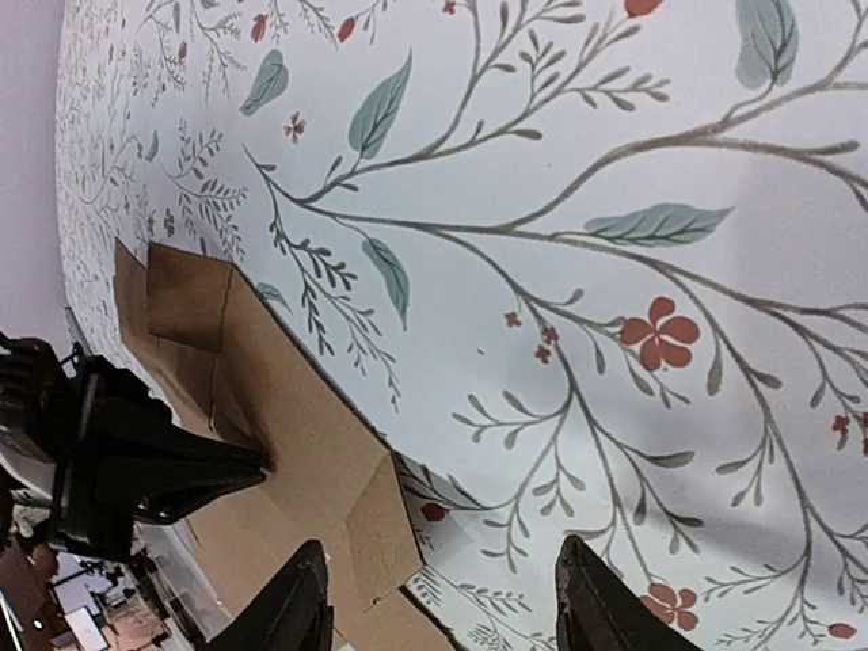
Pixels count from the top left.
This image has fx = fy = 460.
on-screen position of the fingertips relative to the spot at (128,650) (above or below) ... above
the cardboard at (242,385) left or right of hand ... left
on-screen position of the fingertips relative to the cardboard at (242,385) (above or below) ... below
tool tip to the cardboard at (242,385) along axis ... 4.4 inches
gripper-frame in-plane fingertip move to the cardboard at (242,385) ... 3.6 inches left and 1.0 inches down
